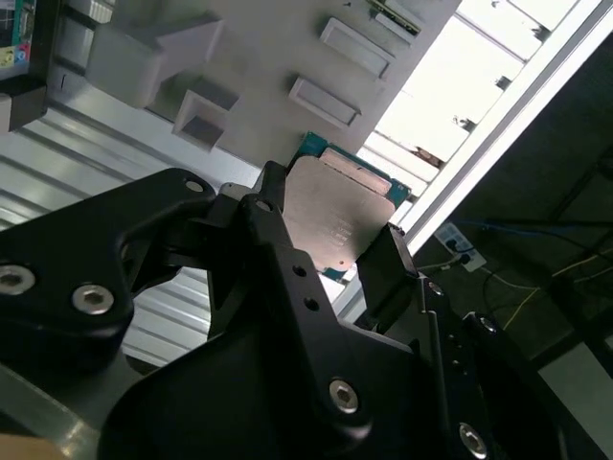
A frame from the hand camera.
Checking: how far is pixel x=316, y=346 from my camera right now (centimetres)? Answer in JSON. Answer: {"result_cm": 6.9}
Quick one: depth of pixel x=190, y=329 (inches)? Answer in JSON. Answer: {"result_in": 18.6}
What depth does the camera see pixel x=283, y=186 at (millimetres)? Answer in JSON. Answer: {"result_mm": 133}
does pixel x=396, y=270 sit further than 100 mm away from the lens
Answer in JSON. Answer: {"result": true}
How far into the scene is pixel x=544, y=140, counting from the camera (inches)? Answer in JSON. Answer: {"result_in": 44.7}
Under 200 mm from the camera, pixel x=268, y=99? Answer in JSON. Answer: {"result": false}
